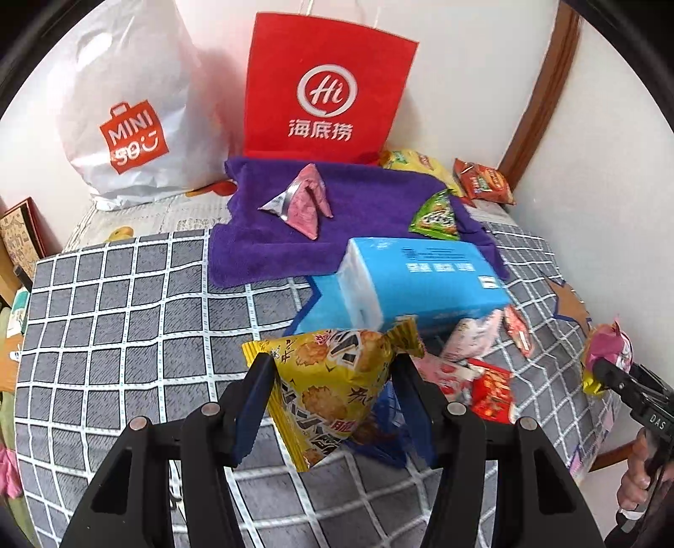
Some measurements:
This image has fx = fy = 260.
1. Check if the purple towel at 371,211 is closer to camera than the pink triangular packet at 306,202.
no
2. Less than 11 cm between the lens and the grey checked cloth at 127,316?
no
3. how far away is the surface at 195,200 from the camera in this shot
31.1 cm
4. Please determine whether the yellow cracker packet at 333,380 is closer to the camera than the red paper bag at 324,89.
yes
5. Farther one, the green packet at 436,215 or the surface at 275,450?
the green packet at 436,215
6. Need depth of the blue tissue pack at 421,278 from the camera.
20.3 cm
